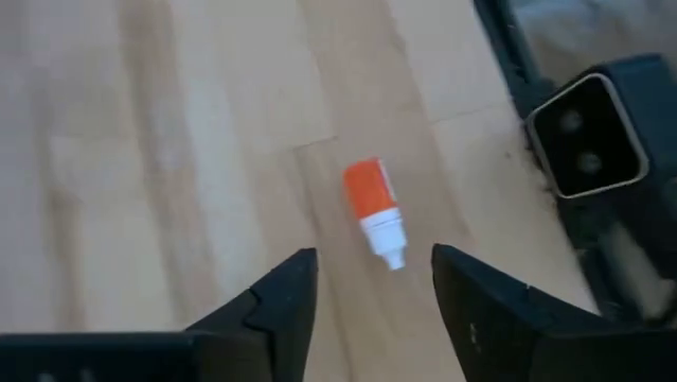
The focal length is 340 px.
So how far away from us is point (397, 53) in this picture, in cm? Approx. 18.4cm.
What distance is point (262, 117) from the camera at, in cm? Approx. 17.4cm.
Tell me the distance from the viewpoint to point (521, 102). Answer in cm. Approx. 17.9cm.
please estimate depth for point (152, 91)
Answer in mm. Approx. 175mm.
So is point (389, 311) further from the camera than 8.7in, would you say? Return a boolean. False
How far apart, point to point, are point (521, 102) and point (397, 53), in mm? Approx. 70mm.
